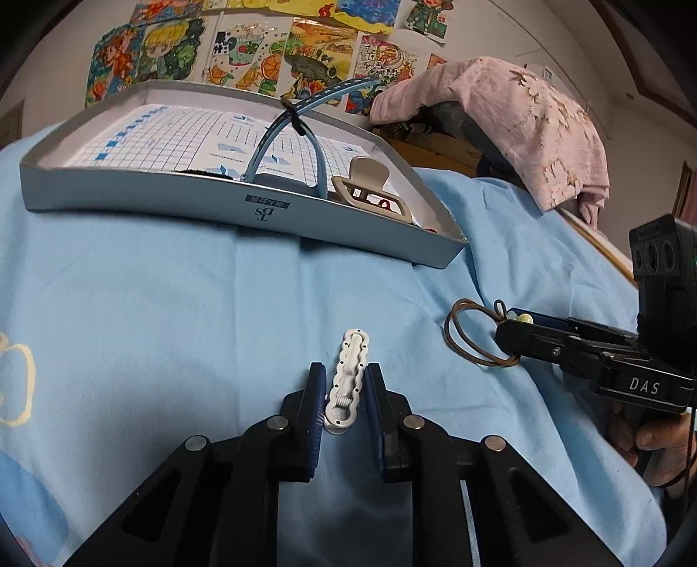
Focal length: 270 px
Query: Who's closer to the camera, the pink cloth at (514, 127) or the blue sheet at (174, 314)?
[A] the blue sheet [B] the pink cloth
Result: A
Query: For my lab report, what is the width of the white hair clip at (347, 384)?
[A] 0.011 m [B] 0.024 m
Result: A
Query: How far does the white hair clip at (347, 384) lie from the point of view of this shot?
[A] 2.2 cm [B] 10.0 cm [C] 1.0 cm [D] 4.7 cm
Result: B
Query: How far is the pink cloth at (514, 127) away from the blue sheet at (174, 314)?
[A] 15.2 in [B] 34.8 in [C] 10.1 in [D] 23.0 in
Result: D
